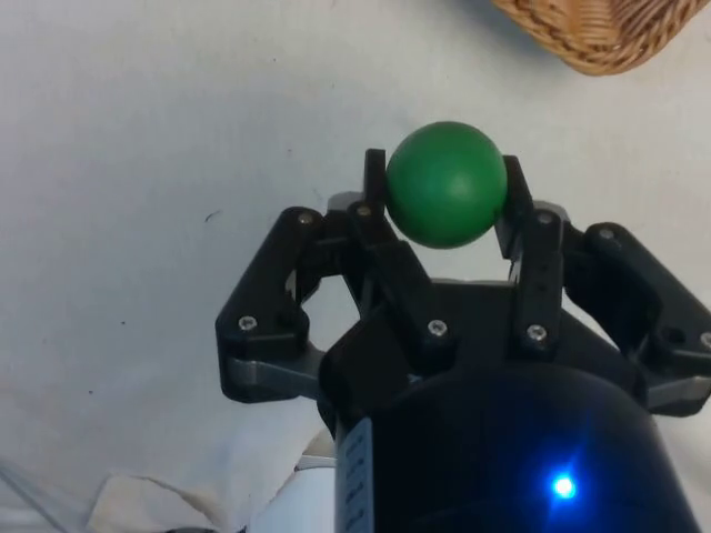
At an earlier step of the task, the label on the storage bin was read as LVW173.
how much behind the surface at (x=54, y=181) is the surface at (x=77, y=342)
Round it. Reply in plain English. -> The distance from the camera to the surface at (x=77, y=342) exceeds that to the surface at (x=54, y=181) by 0.08 m.
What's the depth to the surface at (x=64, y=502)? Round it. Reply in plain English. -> From the lens, the surface at (x=64, y=502) is about 0.67 m away.
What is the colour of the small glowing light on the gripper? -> Blue
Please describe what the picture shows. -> A black robotic gripper holds a green ball above a pale surface, with part of a wicker basket visible at the upper right.
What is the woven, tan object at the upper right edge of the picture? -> A wicker basket
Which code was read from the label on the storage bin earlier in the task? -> LVW173
